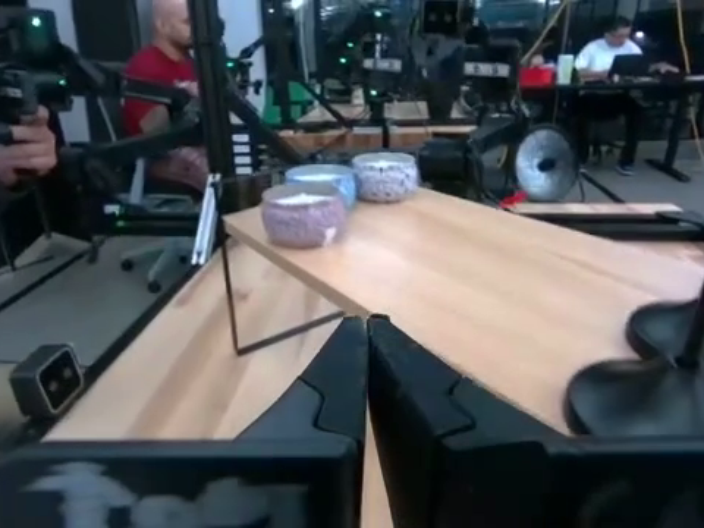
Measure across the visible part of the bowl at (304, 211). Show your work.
Physical size ≈ 6.2 cm
Edge pixels: (261, 215), (346, 215)
Size in pixels = 346 − 261 = 85 px
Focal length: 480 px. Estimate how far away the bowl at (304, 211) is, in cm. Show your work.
Distance from the camera = focal length × physical size / size in pixels = 480 × 6.2 / 85 = 35.0 cm
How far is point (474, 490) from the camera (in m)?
0.053
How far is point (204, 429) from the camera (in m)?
0.389
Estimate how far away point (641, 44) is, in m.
3.409
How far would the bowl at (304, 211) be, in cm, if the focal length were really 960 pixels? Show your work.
Distance from the camera = focal length × physical size / size in pixels = 960 × 6.2 / 85 = 70.0 cm
